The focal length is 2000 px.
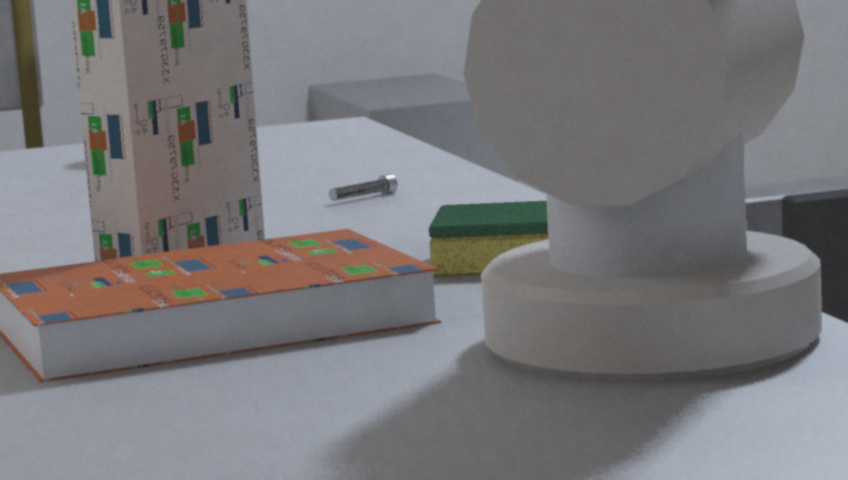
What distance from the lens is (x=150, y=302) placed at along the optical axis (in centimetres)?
84.8

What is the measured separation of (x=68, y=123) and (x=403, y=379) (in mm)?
3949

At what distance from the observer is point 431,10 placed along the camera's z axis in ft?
15.90

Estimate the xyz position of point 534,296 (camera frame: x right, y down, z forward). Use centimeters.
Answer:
(4.3, 2.2, 78.0)

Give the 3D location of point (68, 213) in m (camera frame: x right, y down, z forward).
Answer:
(-0.222, -0.017, 1.248)

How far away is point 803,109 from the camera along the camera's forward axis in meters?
5.17

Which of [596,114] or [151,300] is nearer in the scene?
[596,114]

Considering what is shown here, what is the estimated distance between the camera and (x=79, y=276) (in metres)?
0.91

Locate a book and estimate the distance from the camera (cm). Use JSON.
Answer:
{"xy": [210, 302], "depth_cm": 84.7}

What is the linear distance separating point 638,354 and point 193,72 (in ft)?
1.06

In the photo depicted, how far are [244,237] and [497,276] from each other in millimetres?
248

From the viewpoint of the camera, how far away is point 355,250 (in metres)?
0.93

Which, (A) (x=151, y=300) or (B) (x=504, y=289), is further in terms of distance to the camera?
(A) (x=151, y=300)

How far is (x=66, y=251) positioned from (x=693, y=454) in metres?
0.54

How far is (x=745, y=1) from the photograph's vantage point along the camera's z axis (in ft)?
2.54

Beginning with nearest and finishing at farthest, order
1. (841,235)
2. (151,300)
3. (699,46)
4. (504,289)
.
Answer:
(699,46)
(504,289)
(151,300)
(841,235)

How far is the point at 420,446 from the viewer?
0.70 metres

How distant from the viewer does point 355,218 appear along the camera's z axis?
1.17m
